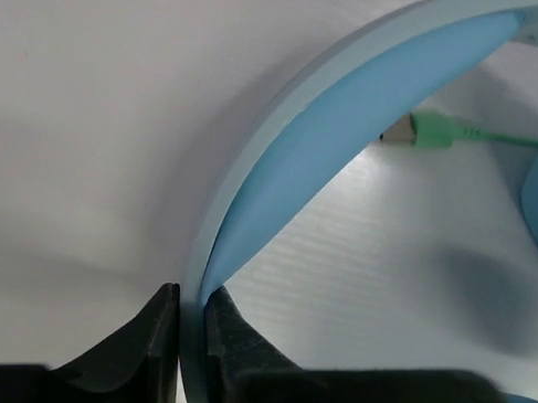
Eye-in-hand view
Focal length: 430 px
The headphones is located 8.4 cm from the end effector's fingertips.
